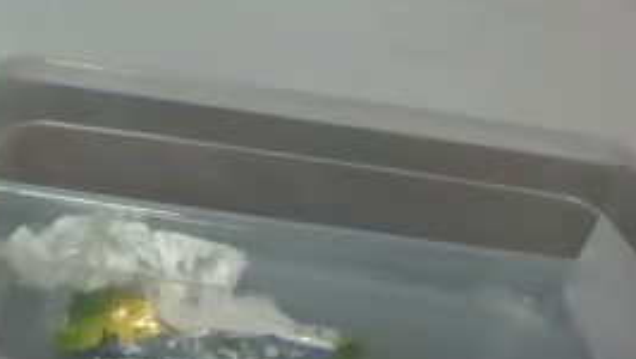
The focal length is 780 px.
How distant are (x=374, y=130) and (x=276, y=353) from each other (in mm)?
131

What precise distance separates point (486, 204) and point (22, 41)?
36.8 centimetres

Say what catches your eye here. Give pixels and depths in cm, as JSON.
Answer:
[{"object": "white tissue", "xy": [127, 252], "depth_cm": 29.5}, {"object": "green-and-orange wrapper", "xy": [202, 338], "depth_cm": 32.4}]

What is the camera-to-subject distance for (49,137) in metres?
0.367

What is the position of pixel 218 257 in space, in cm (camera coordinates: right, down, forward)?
(-3.9, 3.0, 30.1)

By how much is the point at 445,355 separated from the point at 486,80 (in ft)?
0.934

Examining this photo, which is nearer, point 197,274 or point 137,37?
point 197,274

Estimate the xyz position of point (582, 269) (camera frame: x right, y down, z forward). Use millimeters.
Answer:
(130, 45, 413)

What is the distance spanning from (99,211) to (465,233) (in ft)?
0.704

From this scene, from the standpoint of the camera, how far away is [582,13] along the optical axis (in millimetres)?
600

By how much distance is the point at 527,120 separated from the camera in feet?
2.085

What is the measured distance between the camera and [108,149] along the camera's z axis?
37.9 cm

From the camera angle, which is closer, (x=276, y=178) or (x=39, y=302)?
(x=39, y=302)

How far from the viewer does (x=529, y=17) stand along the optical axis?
598mm

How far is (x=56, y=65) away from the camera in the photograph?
14.35 inches

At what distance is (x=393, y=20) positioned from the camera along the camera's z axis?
0.591 meters

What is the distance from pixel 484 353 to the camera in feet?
1.321

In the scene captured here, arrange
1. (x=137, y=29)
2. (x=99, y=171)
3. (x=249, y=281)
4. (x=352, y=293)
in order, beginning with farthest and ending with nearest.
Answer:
(x=137, y=29), (x=99, y=171), (x=352, y=293), (x=249, y=281)
